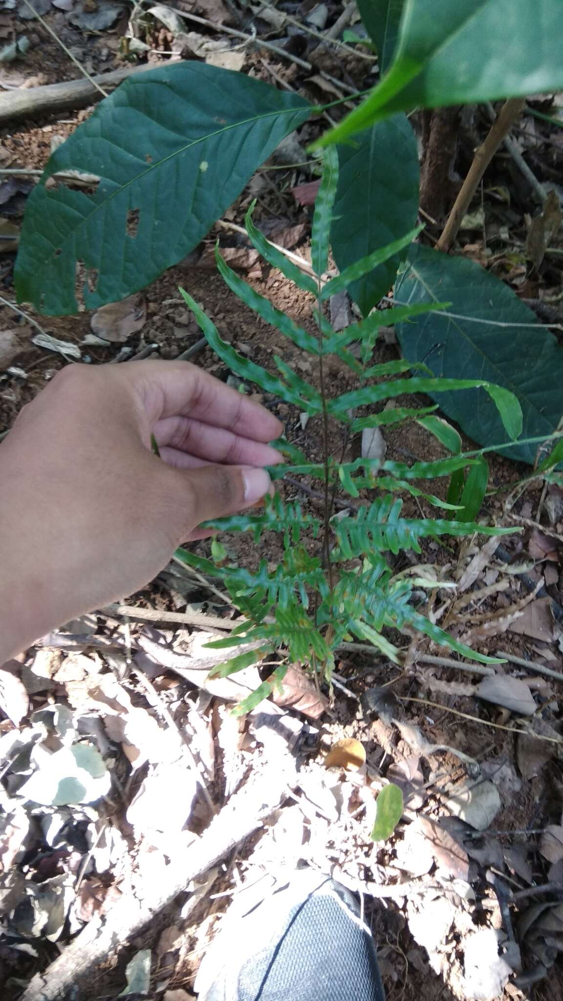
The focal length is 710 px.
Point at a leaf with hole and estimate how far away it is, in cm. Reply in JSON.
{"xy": [147, 179], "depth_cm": 38.0}
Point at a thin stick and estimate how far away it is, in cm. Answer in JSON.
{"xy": [480, 169], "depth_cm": 40.9}
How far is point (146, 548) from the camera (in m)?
0.31
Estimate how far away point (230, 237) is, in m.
0.52
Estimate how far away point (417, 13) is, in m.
0.15
